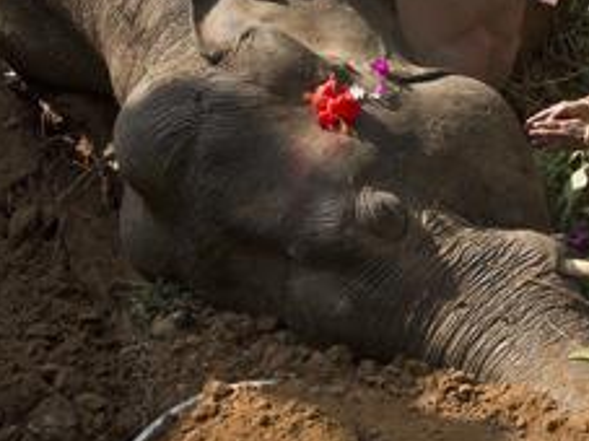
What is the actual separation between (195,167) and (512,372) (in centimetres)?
119

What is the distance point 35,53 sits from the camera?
602cm

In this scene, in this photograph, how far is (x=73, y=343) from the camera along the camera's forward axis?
16.2ft

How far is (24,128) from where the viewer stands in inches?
250

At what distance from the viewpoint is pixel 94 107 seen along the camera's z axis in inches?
238

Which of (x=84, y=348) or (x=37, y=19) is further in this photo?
(x=37, y=19)

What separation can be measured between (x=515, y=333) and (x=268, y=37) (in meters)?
1.27

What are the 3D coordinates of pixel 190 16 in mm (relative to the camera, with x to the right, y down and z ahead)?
(-352, -697, 4877)

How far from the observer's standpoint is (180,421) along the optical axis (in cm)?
413

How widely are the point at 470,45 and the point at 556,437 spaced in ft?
6.49

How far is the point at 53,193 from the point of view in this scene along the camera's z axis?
232 inches

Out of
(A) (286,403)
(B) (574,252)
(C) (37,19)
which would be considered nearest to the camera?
(A) (286,403)

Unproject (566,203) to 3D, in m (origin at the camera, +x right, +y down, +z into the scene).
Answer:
(0.97, -0.06, 4.98)

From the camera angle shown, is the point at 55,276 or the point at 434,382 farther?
the point at 55,276

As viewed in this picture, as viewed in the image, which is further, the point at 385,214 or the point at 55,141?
the point at 55,141

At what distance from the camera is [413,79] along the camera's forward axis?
15.1 ft

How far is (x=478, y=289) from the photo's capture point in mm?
4211

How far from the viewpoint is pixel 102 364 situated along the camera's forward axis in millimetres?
4794

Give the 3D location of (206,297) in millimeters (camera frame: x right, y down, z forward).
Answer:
(-283, 248, 4722)

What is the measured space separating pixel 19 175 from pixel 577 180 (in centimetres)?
242

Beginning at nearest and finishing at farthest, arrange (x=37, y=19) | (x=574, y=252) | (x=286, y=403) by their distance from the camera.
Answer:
1. (x=286, y=403)
2. (x=574, y=252)
3. (x=37, y=19)

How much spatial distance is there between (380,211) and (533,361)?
0.63m

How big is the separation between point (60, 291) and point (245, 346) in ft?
3.41
